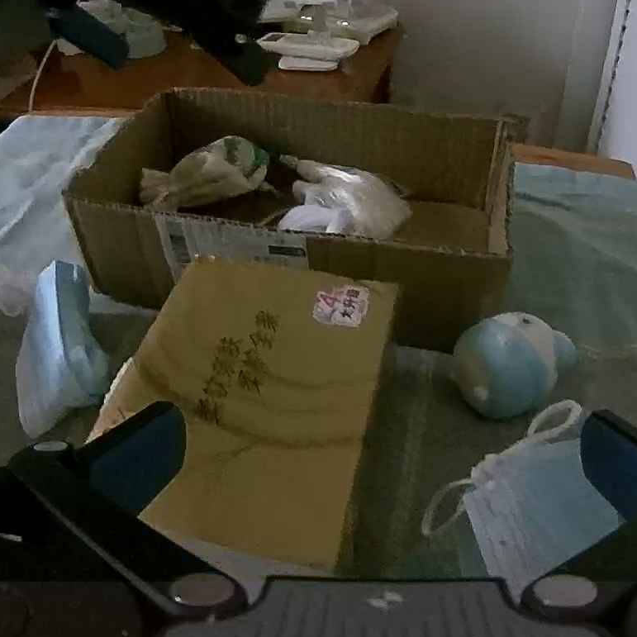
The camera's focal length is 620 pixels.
Operator: Measuring x from the photo's centre, increasing to the left, is the green cloth at (604, 272)'s horizontal error positive or negative?
Robot: negative
Operator: If you cropped rows off the top of the photo one at a time, which of the face mask or the blue round toy would disappear first?
Robot: the blue round toy
Operator: Sorting by position in the frame with the lowest in the image listed first, which of the flat yellow package or the face mask comes first?
Robot: the face mask
Operator: If you listed the objects in the order a Hebrew reader scans a line, which comes last, the flat yellow package or the face mask?
Robot: the flat yellow package
Operator: Turn this picture upside down. Is the flat yellow package then on the right or left of the face mask?
Robot: right
